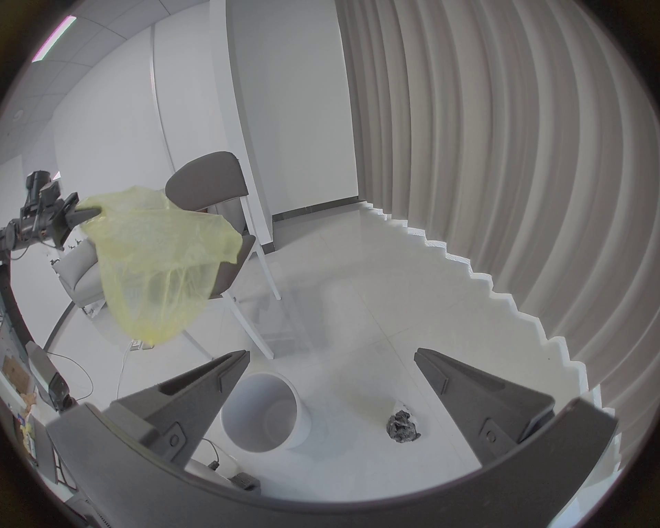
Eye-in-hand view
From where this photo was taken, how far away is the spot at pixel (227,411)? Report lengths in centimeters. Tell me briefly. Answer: Maybe 36.1 centimetres.
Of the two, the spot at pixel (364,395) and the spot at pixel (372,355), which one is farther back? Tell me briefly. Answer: The spot at pixel (372,355), by depth.
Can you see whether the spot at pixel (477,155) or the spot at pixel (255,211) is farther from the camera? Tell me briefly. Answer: That's the spot at pixel (255,211).
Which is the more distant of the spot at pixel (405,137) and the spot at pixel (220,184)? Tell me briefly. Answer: The spot at pixel (405,137) lies farther out.
